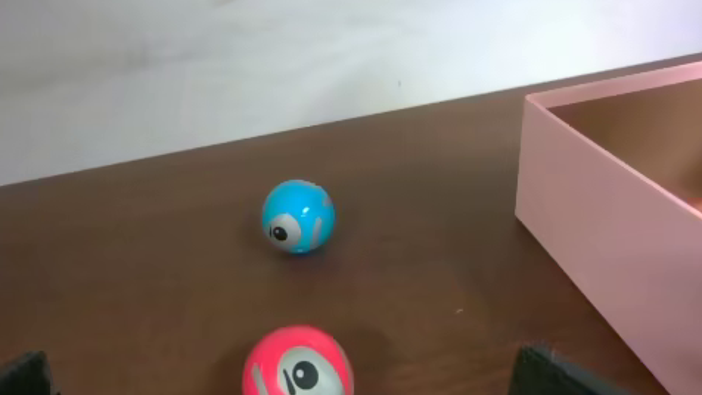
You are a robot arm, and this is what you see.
### To get the blue ball at 297,205 over to the red-and-grey ball at 297,386, would it have to move closer to the camera or farther from the camera?
closer

### in the picture, is the blue ball at 297,205 down or up relative to the red-and-grey ball at 297,386?
up

